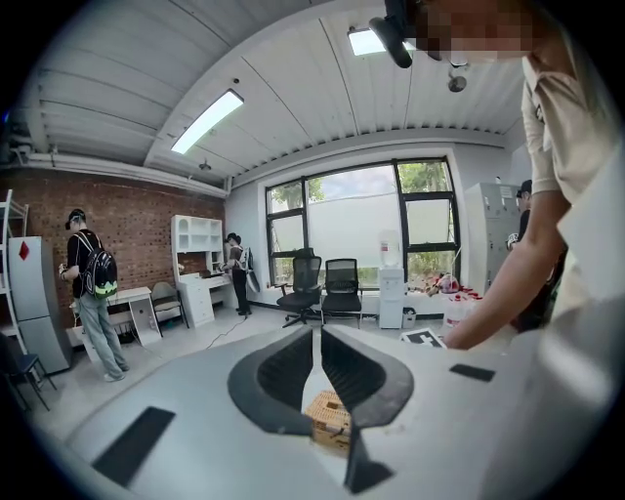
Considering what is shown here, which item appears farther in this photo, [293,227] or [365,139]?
[293,227]

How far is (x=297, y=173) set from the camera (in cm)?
264.4

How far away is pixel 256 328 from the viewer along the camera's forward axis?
208.4 centimetres

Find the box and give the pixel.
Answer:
(329,425)

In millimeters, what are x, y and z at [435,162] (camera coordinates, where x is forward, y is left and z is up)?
(1962, -2135, 1601)

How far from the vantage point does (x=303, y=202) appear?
2846mm

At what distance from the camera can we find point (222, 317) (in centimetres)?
240.1

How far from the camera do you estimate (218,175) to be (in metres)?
2.766

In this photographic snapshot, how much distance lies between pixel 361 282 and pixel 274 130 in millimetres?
2871

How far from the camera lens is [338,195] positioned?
2646 millimetres

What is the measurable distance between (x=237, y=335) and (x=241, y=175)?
3174 millimetres

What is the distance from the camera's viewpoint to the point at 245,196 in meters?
3.067

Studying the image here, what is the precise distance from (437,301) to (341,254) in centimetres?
176.5

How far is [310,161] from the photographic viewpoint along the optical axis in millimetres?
2425

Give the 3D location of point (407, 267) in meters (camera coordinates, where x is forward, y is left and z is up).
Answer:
(2.231, -1.545, -0.247)

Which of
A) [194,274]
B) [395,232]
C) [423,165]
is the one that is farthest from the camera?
[194,274]

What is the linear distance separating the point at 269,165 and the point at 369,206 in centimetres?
209.0

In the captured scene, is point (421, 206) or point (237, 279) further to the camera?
point (237, 279)
